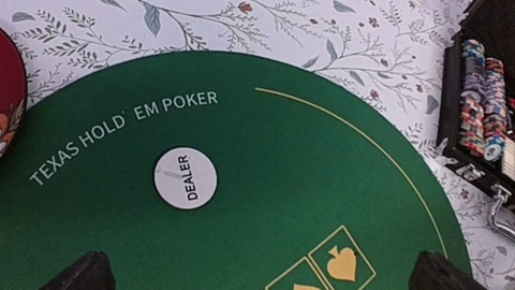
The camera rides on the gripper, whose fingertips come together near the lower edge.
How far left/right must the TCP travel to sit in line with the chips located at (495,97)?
29.8 cm to the right to line up with the chips located at (495,97).
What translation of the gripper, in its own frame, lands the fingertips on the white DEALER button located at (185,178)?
Measured from the fingertips in the end effector's frame, the white DEALER button located at (185,178) lies 5.7 cm to the left, 8.3 cm down and 14.6 cm forward.
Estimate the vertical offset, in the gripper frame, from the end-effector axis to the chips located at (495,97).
For the arm to point straight at the chips located at (495,97), its up/down shift in the gripper's own frame is 9.2 cm down.
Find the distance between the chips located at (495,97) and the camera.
Estimated at 40.3 cm.
